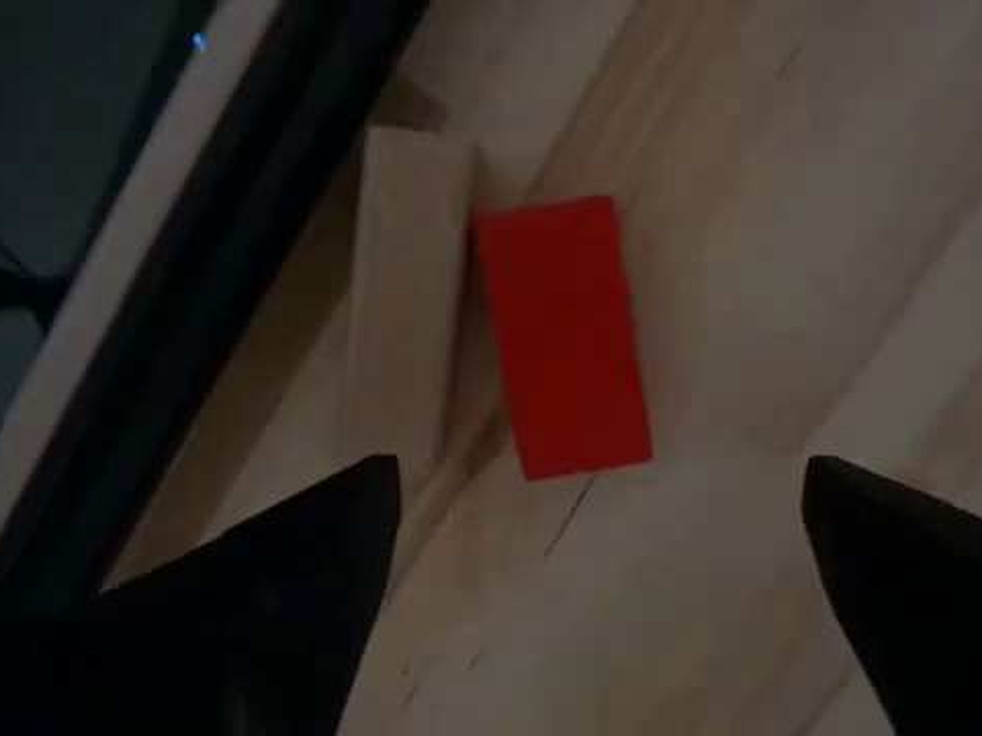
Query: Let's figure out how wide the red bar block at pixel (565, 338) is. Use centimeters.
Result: Approximately 3.0 centimeters.
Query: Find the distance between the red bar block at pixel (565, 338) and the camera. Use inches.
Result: Roughly 5.7 inches from the viewpoint.
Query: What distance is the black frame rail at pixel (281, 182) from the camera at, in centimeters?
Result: The black frame rail at pixel (281, 182) sits about 14.3 centimeters away.
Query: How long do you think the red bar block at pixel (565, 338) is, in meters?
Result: 0.060 meters.
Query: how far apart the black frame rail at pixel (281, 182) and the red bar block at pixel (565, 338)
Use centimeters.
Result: I'd say 7.1 centimeters.
